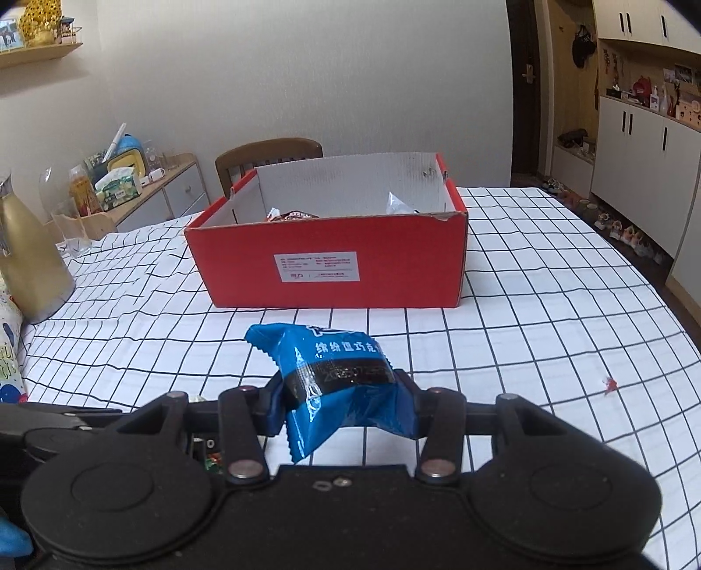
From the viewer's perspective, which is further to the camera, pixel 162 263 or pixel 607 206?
pixel 607 206

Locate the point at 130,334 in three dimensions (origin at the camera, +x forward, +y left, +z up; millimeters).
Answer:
(340, 264, -44)

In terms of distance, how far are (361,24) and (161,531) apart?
4.108 ft

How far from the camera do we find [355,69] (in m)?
0.930

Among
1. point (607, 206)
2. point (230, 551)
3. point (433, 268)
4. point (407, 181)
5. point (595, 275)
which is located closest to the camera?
point (230, 551)

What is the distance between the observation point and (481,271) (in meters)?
0.354

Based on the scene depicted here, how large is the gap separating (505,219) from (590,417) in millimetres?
341

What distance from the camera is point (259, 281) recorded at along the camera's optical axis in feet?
1.067

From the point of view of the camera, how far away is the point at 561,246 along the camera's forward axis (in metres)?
0.378

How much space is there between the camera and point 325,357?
0.120 metres

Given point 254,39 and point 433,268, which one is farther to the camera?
point 254,39

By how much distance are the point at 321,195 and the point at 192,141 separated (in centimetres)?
94.8

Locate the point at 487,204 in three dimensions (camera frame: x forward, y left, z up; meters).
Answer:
(0.494, -0.240, 0.157)

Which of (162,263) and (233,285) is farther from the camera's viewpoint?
(162,263)

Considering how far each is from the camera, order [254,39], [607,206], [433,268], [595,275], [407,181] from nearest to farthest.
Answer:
[433,268] < [595,275] < [407,181] < [254,39] < [607,206]

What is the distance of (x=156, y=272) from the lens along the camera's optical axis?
1.466 ft

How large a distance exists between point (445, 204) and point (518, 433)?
12.55 inches

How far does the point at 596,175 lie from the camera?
1.735 m

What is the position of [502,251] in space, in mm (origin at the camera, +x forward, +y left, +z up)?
(381, -202, 60)

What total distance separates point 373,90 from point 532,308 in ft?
3.318

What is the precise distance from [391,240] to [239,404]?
21.4 cm

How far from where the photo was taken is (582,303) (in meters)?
0.288

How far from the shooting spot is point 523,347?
260 mm
